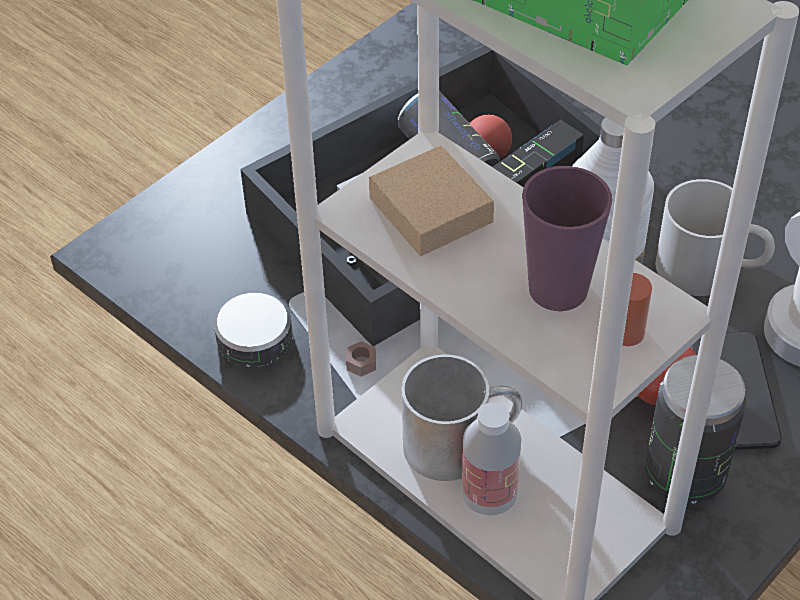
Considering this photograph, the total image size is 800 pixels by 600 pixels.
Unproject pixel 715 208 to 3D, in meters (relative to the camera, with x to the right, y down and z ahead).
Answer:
(0.362, -0.105, 1.736)

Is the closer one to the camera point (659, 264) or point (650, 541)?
point (650, 541)

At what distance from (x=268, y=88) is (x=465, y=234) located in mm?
1879

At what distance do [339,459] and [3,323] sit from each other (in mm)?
1329

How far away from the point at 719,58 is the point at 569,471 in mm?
649

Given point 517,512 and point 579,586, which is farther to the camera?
point 517,512

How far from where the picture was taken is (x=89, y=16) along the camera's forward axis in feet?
10.862

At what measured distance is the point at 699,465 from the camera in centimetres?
148.4

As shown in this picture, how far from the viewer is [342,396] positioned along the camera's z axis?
1638 mm

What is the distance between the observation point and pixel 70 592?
93.25 inches

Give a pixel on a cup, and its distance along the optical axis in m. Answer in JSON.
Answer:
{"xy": [562, 247], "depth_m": 1.206}

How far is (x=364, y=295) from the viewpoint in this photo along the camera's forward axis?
1633 millimetres

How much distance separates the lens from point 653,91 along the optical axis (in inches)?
38.58

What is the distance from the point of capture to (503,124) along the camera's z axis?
1.835m

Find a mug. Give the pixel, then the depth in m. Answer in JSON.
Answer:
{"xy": [692, 250], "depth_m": 1.673}

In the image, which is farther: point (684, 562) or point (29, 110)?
point (29, 110)

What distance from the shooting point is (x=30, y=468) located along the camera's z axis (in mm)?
2525

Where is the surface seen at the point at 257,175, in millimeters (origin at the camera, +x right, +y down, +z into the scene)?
(-165, -144, 1757)

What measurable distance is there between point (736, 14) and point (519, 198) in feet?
1.219
